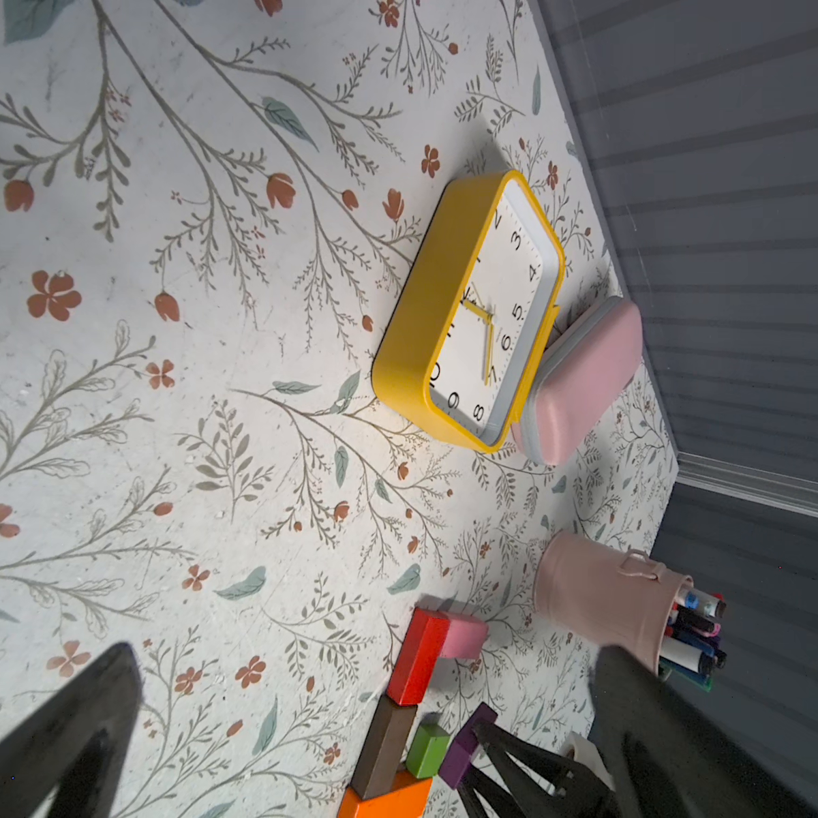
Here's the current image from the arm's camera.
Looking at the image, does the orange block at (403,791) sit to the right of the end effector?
Yes.
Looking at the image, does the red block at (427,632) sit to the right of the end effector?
Yes.
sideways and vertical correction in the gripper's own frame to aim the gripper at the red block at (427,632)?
Right 4.1 cm, then down 19.1 cm.
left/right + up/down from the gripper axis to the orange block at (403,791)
Right 2.5 cm, then down 29.9 cm.
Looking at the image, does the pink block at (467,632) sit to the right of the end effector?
Yes.
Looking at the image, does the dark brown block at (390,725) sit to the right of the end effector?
Yes.
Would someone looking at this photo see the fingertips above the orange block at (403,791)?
Yes.
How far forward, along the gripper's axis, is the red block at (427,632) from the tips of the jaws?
About 16.1 cm.
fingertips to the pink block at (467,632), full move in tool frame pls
Right 7.8 cm, then down 22.1 cm, then forward 18.5 cm.
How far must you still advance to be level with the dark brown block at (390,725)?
About 12.7 cm.
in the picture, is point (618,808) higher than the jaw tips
No.
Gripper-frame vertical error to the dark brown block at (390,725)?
Down 23.6 cm.
